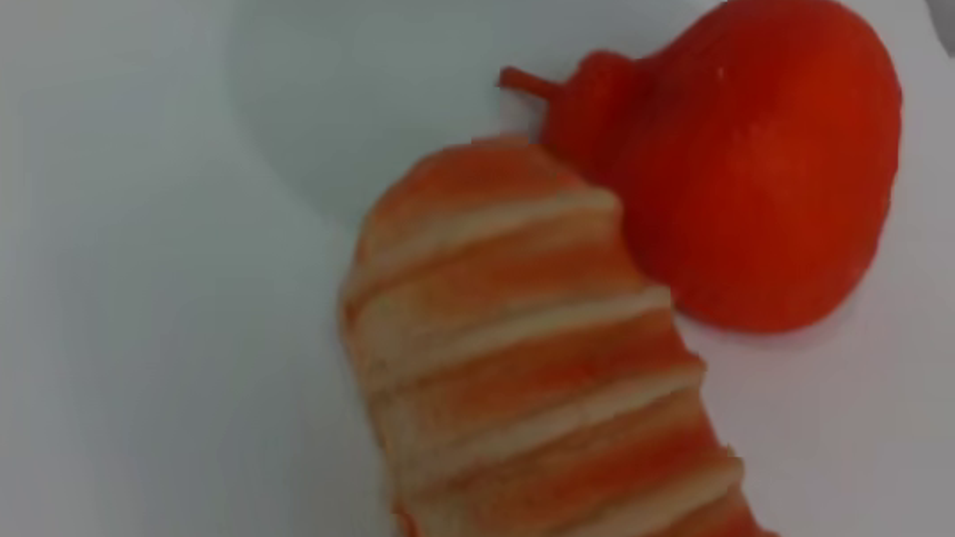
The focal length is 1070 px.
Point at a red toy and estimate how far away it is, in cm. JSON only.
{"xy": [758, 166], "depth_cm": 21.3}
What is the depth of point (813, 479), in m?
0.23
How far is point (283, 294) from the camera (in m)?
0.22
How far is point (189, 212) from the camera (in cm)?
23.0
